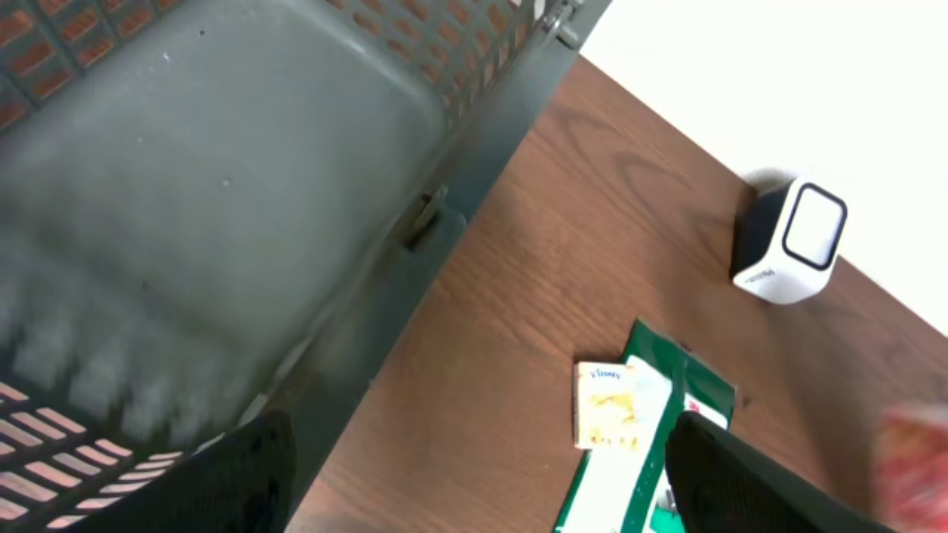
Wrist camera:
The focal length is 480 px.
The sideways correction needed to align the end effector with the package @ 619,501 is 5 inches right.
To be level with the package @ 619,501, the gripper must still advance 9 inches.
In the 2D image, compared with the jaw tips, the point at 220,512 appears lower.
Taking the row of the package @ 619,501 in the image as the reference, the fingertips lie above it.
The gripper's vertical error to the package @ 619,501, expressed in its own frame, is 12 inches down.
